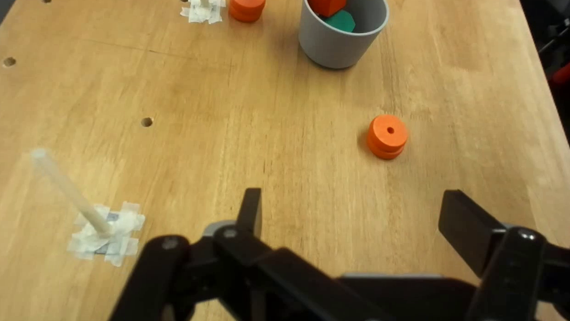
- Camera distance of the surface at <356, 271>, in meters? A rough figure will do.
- ~0.28 m.
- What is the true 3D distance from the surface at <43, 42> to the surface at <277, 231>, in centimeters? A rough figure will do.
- ~28 cm.
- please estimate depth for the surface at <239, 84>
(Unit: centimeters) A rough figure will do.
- ~33 cm.
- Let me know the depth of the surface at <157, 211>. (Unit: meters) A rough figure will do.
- ~0.27 m.
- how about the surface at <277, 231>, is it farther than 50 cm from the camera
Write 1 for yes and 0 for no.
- 0
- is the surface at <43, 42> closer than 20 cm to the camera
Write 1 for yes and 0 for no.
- 0
